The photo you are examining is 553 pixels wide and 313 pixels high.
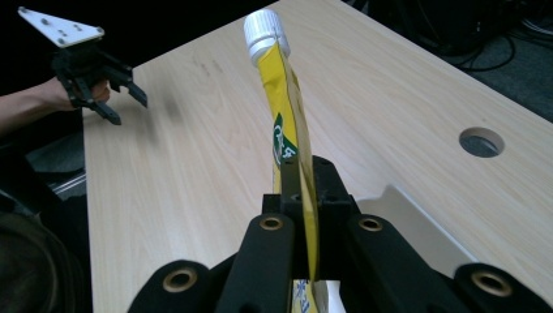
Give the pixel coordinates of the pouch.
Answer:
[287, 123]

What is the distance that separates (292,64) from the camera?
527 mm

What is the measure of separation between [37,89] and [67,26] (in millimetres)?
157

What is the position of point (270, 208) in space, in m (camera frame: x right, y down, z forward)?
(-0.002, 0.016, 0.087)

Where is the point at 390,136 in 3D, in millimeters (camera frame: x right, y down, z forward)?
(158, -28, 390)

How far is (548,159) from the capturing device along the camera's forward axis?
32.7 centimetres

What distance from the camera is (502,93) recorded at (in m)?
1.199

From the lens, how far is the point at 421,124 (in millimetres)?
391

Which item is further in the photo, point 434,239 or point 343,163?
point 343,163

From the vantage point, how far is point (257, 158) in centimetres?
41.5

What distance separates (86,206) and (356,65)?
1.880ft

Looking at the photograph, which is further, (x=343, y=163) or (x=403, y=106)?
(x=403, y=106)

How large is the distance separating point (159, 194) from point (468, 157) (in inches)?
16.46

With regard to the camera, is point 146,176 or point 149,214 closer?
point 149,214

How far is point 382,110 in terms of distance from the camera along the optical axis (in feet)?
1.377

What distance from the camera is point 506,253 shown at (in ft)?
0.920

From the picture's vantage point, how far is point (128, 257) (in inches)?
14.40

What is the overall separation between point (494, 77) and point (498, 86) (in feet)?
0.202
